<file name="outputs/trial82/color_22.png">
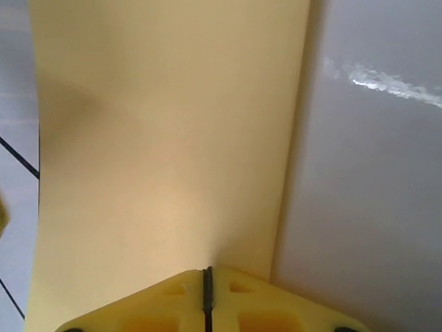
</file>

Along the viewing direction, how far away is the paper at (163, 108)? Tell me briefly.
10.1 centimeters from the camera.

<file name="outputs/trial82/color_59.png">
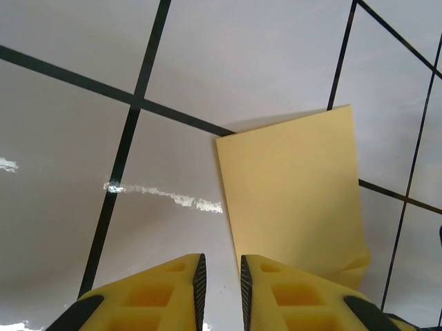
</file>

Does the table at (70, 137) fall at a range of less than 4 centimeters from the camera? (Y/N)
N.

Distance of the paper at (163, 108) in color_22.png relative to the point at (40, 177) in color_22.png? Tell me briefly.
Roughly 8.9 centimeters in a straight line.

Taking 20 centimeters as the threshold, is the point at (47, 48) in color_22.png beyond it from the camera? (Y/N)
N.

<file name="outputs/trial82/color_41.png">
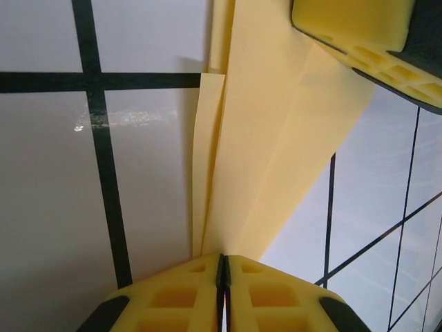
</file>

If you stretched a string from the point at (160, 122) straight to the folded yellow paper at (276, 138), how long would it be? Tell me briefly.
Just about 4.6 centimeters.

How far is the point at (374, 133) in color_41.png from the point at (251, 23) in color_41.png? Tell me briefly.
That's roughly 10.1 centimeters.

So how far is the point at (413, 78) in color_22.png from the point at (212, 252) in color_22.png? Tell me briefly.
It's about 6.2 centimeters.

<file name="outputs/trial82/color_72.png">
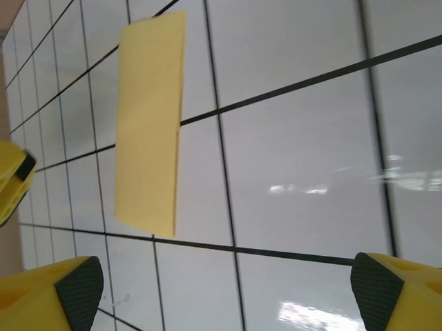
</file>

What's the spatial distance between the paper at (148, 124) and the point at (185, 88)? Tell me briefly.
approx 5.8 centimeters

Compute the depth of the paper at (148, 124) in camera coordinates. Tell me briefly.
25.5 centimeters from the camera.

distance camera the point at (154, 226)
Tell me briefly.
The point at (154, 226) sits about 25.9 centimeters away.

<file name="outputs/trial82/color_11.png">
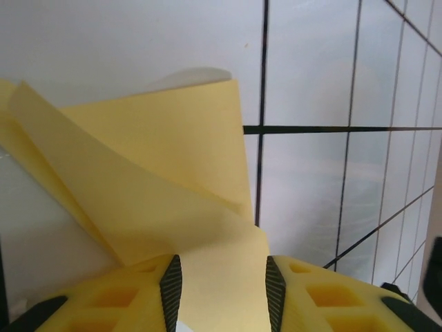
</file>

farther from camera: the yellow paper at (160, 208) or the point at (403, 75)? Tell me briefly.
The point at (403, 75), it's more distant.

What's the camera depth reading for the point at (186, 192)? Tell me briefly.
Its depth is about 9.6 centimeters.

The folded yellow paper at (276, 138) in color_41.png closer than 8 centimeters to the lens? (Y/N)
N.

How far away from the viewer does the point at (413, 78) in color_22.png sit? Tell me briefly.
Its depth is about 6.2 centimeters.

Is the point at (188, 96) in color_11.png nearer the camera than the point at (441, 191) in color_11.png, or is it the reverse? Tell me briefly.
The point at (188, 96) in color_11.png, it seems.

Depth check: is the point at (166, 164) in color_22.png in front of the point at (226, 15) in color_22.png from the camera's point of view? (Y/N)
N.

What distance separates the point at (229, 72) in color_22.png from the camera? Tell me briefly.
About 8.5 centimeters.

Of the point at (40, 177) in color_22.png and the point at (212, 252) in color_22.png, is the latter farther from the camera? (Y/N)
N.

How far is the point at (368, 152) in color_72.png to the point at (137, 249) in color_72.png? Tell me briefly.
Roughly 23.5 centimeters.

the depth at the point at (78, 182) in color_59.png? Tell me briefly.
9.4 centimeters, roughly.

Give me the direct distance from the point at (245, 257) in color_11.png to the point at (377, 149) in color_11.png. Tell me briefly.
It's about 18.6 centimeters.

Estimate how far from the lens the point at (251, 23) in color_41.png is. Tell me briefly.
8.3 centimeters from the camera.

